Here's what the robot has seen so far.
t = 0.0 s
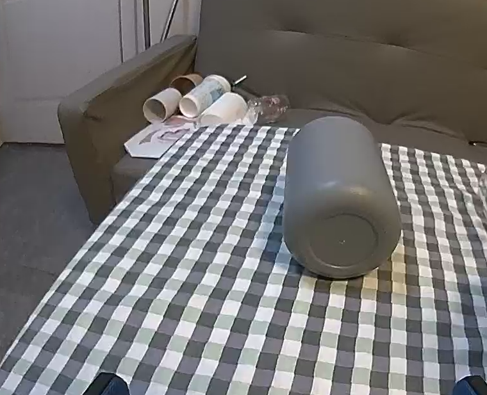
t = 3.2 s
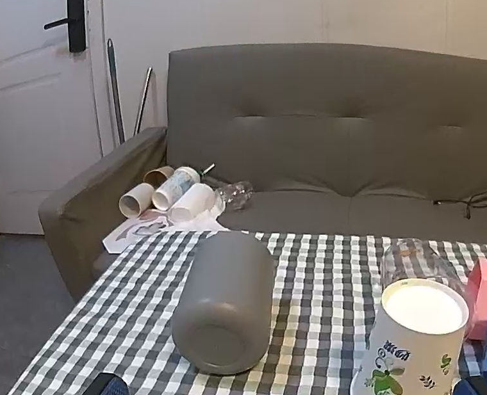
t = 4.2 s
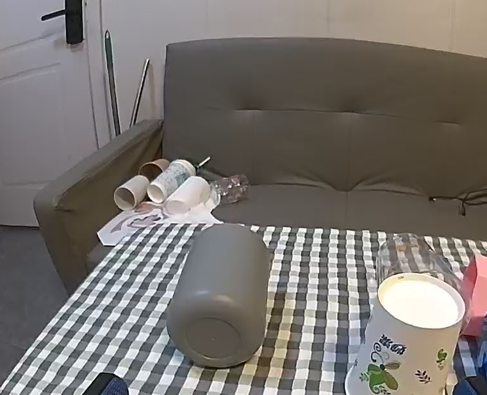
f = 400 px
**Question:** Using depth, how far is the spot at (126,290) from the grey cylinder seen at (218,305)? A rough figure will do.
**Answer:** 15 cm

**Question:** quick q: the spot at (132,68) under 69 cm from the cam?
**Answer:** no

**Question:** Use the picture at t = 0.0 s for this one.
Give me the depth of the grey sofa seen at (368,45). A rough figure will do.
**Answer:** 102 cm

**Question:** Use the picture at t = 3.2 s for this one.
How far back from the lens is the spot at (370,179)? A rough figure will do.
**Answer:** 112 cm

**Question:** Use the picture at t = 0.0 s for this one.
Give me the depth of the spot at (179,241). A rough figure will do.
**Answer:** 26 cm

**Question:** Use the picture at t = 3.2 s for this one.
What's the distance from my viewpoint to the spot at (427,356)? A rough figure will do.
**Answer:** 18 cm

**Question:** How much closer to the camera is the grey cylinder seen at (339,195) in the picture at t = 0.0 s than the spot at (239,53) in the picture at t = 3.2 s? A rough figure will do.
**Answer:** 96 cm

